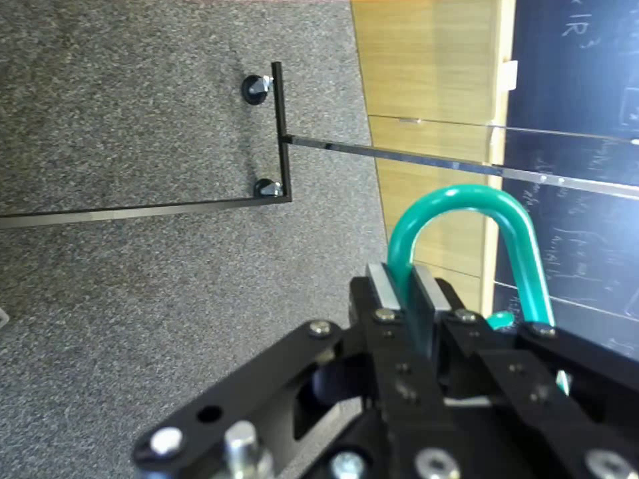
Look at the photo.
* **the wood panelling at (428, 66) to the carpet at (168, 293) straight line:** 4.8 ft
* **the point at (243, 60) to the point at (129, 165) straight line:** 1.9 ft
* **the point at (57, 187) to the point at (101, 422) straight line:** 2.5 ft
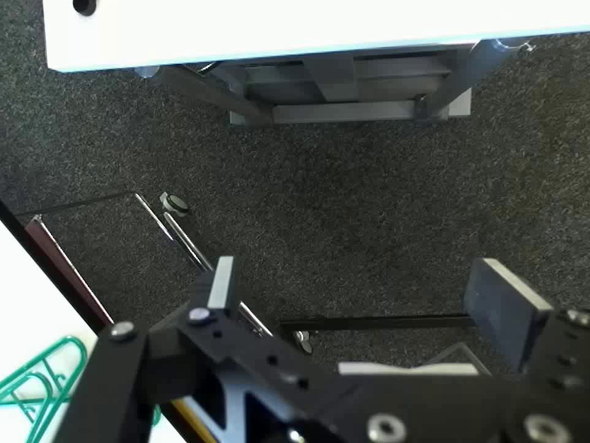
* **the point at (519, 59) to the point at (525, 323) straight line:** 3.8 ft
* **the point at (580, 77) to the point at (187, 198) straight line:** 3.5 ft
* **the point at (482, 202) to the point at (289, 333) straight line:** 2.0 ft
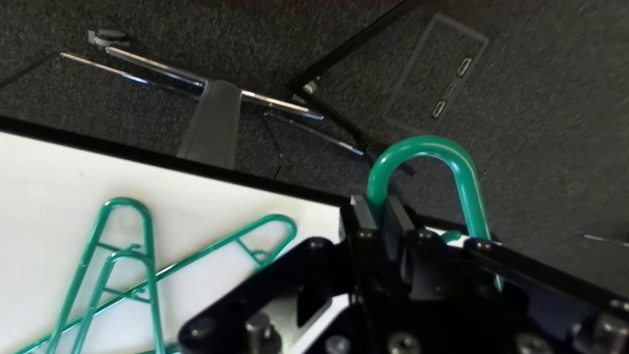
* **the point at (505, 225) to the point at (611, 42) straight line:** 2.5 ft
* **the point at (262, 229) to the point at (567, 199) straight line:** 5.2 ft
* **the point at (355, 169) to the point at (419, 110) straight line:** 1.0 ft
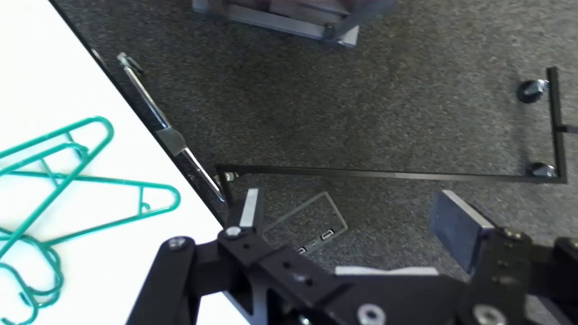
* **the white table at (118, 253) to the point at (316, 138) straight line:** 3.0 ft
* **the point at (551, 168) to the point at (146, 230) straight line:** 5.5 ft
* **the point at (51, 212) to the point at (464, 116) straight line:** 4.9 ft
